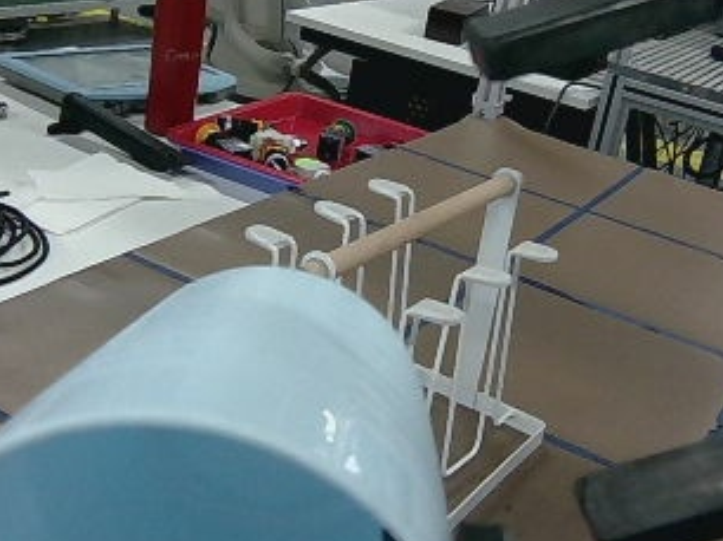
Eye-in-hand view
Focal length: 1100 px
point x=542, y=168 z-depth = 51.8 inches
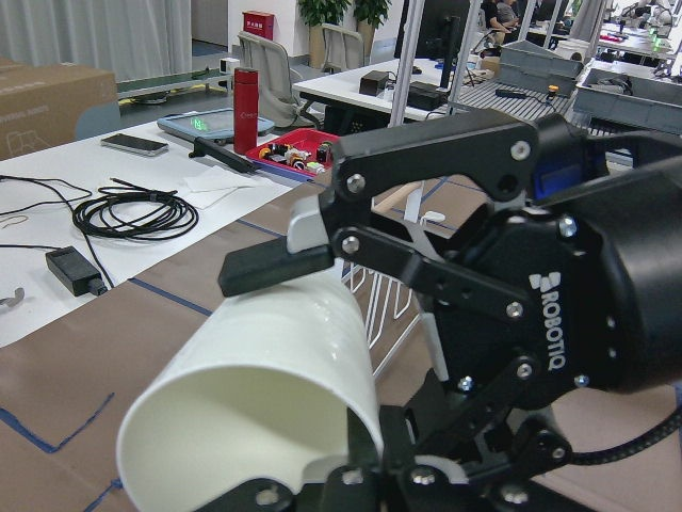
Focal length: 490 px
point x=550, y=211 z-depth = 6.2 inches
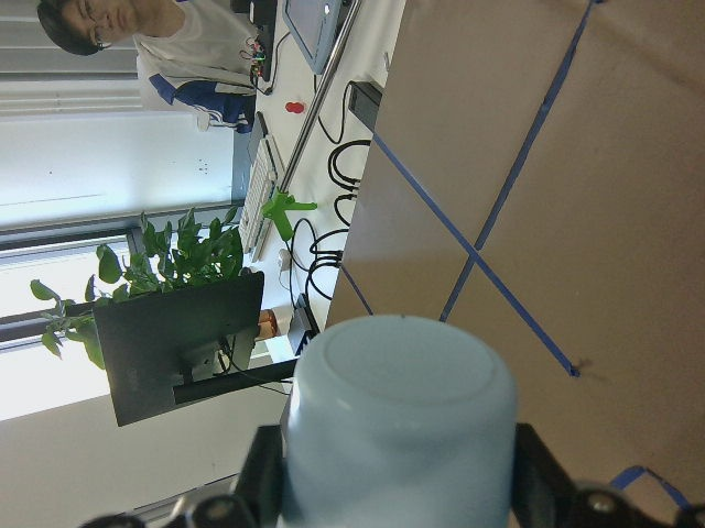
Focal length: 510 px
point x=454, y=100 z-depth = 20.8 inches
